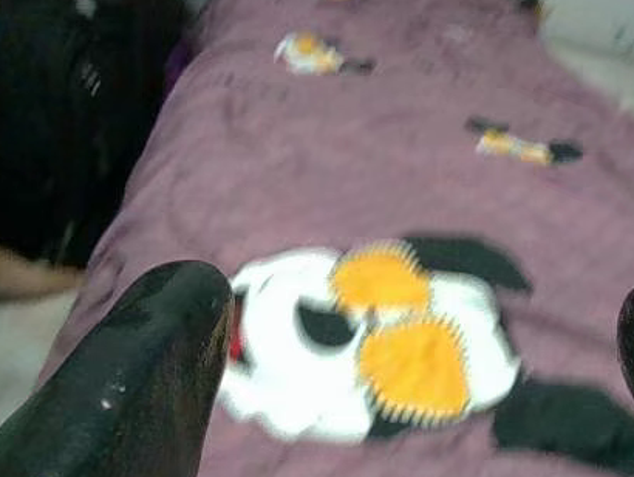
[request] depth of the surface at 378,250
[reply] About 0.439 m from the camera.
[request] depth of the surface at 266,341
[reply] About 0.348 m from the camera.
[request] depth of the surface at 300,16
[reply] About 1.022 m from the camera.
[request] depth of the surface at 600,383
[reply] About 0.342 m from the camera.
